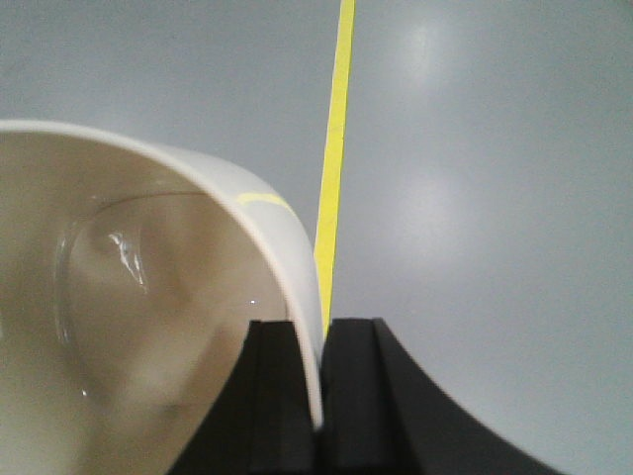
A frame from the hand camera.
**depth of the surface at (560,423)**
around 109.4 cm

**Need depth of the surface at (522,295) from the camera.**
around 119.1 cm

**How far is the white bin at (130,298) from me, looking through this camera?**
around 19.3 cm

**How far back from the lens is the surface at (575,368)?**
around 114.0 cm

